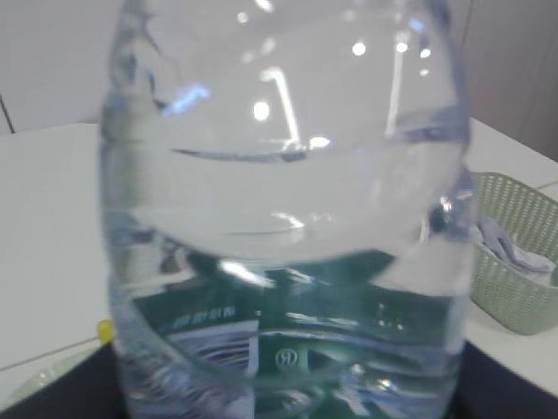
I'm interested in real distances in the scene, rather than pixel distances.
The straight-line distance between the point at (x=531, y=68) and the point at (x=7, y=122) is 1443mm.
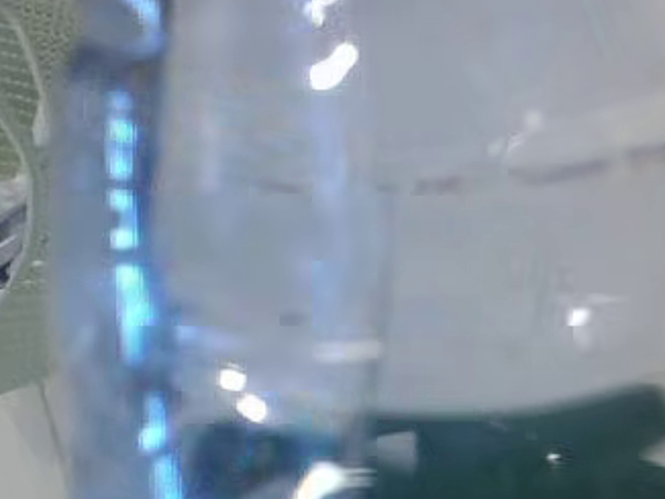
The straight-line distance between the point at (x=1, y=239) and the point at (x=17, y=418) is 180mm.
